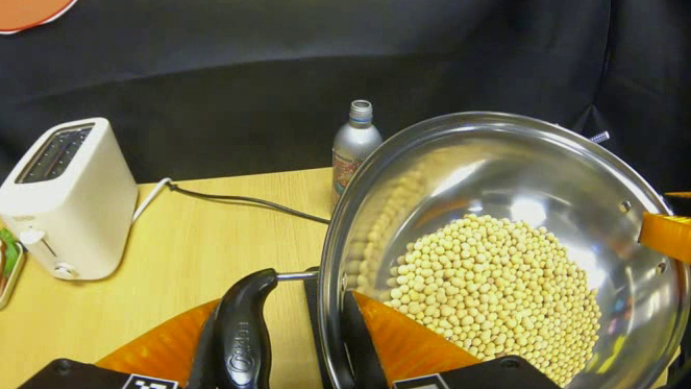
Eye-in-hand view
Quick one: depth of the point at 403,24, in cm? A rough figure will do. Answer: Close to 54 cm.
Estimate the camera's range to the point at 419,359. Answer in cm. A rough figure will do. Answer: About 9 cm from the camera.
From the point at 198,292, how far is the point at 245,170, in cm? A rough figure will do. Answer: That's roughly 34 cm.
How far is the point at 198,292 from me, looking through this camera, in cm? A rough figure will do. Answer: The depth is 35 cm.
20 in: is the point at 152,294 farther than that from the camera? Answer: no
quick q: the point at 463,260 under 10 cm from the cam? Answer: no
